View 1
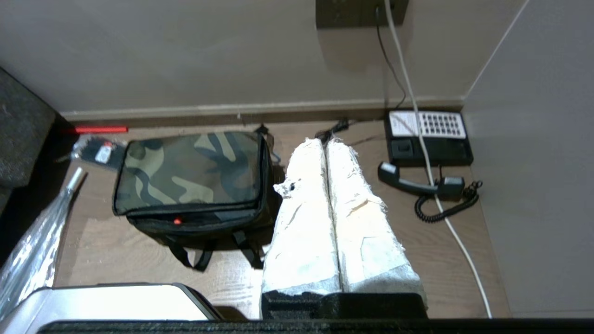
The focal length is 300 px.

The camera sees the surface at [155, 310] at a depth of 18.2 inches.
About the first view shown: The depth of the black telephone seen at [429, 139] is 32.0 inches.
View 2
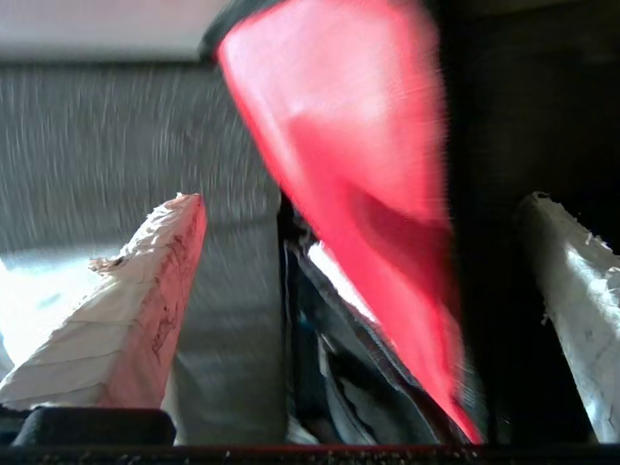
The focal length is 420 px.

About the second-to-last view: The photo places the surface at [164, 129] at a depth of 36.7 inches.
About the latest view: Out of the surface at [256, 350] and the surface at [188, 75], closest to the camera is the surface at [188, 75].
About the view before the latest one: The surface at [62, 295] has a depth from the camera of 18.8 inches.
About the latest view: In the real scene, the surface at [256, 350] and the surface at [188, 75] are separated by 20.3 inches, point to point.
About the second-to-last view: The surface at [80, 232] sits 31.4 inches from the camera.
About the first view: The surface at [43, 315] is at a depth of 18.4 inches.
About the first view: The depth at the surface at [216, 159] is 26.3 inches.
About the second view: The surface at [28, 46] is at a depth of 22.5 inches.
